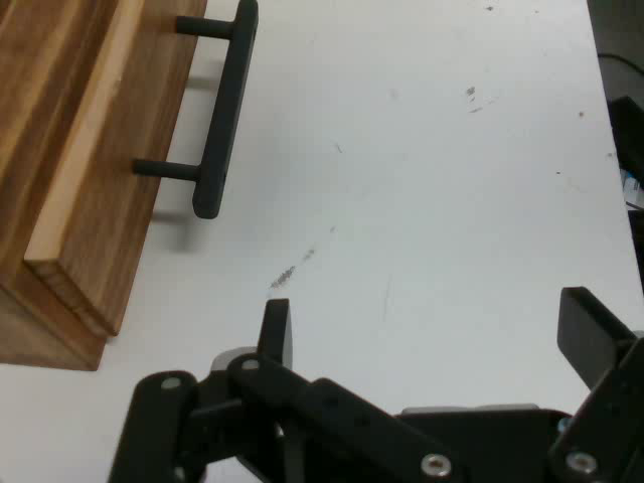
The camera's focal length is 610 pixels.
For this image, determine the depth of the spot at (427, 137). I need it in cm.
46.5 cm

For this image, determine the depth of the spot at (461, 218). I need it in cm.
43.0 cm

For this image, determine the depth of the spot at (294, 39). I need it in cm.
51.4 cm

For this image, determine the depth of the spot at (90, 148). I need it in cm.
31.3 cm

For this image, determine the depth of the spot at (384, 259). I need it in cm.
41.4 cm

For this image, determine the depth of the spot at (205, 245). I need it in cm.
41.8 cm

